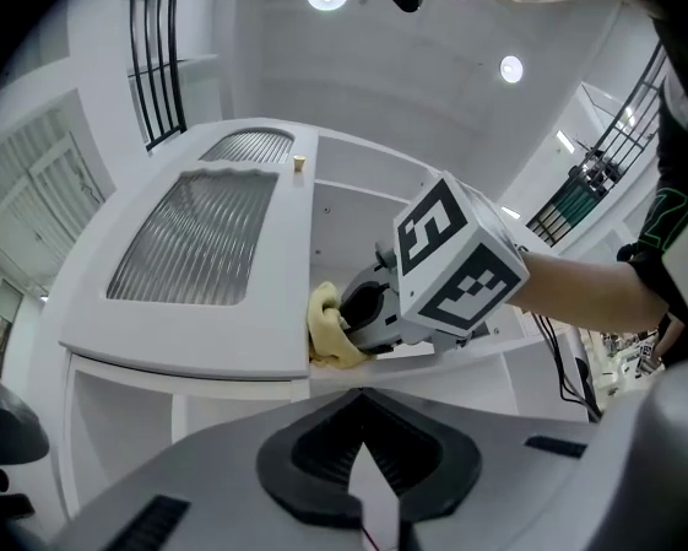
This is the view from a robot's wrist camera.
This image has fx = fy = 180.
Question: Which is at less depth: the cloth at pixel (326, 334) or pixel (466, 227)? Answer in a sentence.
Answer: Comparing how far the cloth at pixel (326, 334) and pixel (466, 227) are from the camera, the nearer is pixel (466, 227).

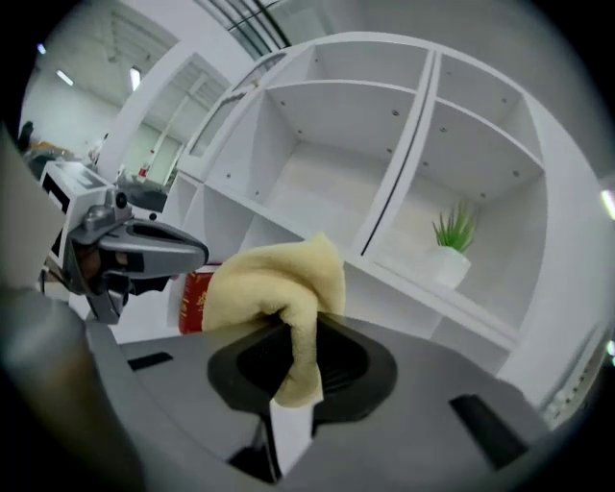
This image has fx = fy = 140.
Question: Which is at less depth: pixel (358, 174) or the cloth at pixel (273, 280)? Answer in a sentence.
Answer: Comparing how far pixel (358, 174) and the cloth at pixel (273, 280) are from the camera, the nearer is the cloth at pixel (273, 280).

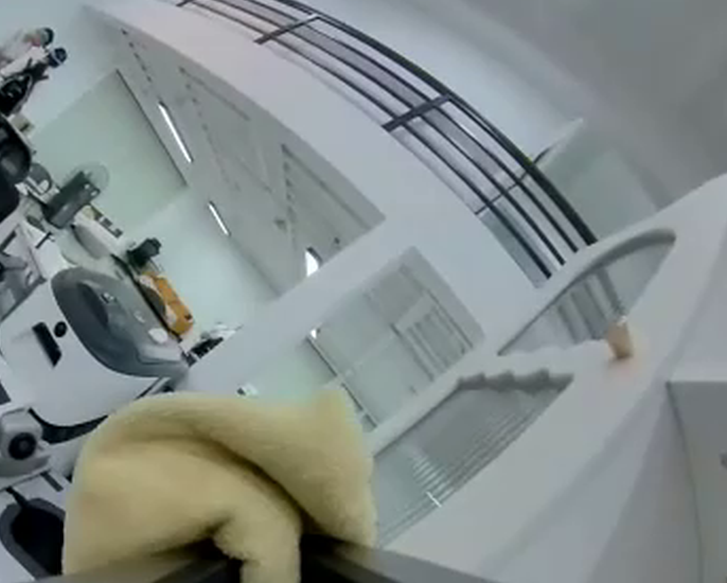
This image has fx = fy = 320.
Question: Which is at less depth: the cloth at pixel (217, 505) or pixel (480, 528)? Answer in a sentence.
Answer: Comparing how far the cloth at pixel (217, 505) and pixel (480, 528) are from the camera, the nearer is the cloth at pixel (217, 505).

